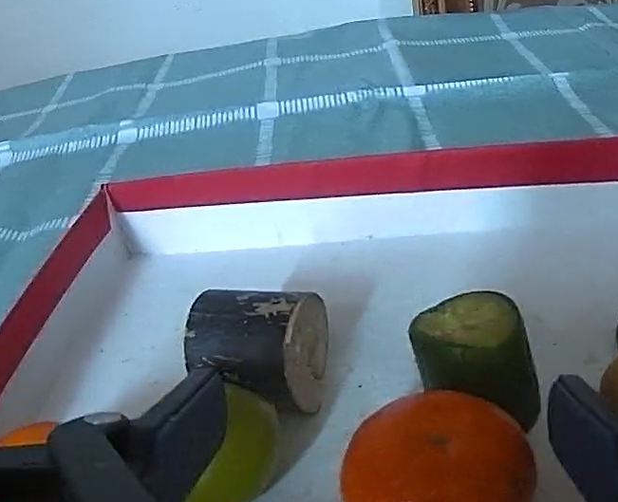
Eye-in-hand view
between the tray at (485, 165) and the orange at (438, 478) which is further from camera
The tray sits farther back.

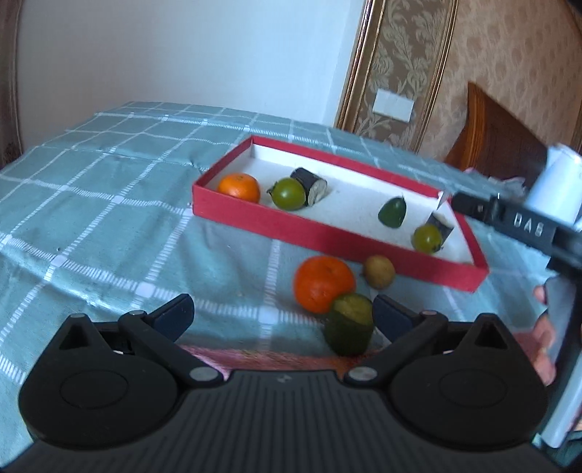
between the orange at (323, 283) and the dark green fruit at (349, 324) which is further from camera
The orange sits farther back.

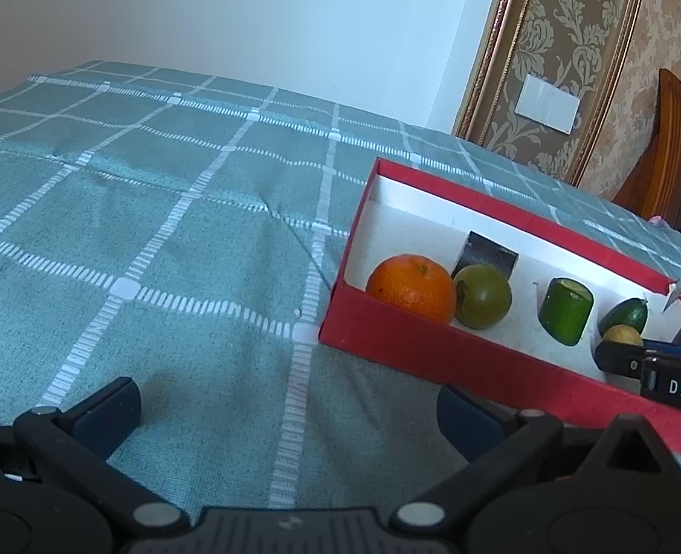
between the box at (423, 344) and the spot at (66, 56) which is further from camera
The spot at (66, 56) sits farther back.

